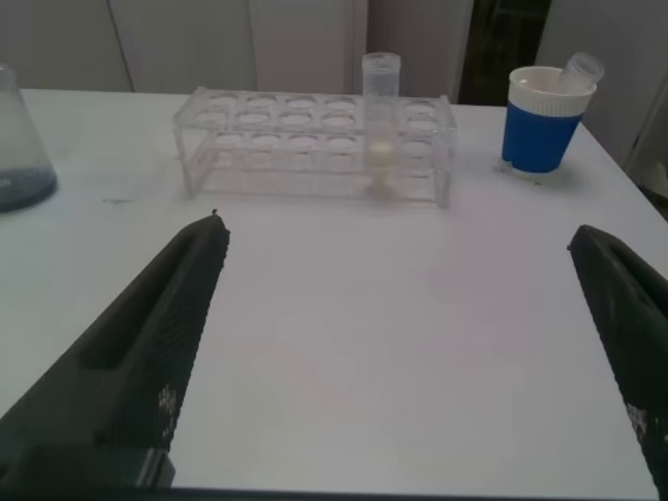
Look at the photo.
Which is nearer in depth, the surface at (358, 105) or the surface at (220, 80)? The surface at (358, 105).
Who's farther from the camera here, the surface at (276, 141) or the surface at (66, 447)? The surface at (276, 141).
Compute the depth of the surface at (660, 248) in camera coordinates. ~36.1 cm.
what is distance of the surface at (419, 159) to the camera ~39.2 cm.
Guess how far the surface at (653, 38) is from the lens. ~128.4 cm.
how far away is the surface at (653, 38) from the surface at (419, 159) ~136.9 cm.
